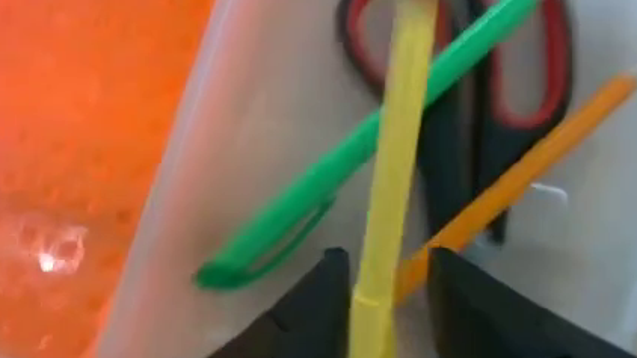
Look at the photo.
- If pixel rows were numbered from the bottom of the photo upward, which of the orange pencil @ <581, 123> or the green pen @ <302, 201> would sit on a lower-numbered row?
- The green pen.
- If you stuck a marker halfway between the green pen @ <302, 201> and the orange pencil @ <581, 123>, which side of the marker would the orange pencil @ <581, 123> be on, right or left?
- Right.
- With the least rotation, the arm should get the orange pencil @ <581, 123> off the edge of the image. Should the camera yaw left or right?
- Left.
